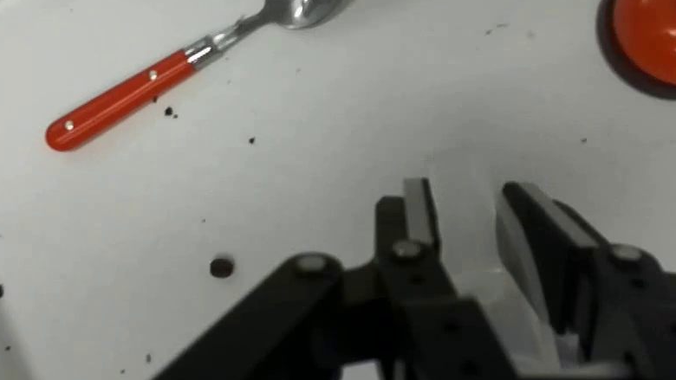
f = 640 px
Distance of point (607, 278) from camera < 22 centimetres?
yes

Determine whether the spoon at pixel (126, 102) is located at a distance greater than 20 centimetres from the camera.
yes

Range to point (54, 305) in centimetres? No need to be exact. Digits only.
33

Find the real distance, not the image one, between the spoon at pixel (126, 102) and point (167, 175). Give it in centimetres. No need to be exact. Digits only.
4

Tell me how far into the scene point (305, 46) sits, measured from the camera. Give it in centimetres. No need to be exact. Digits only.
32

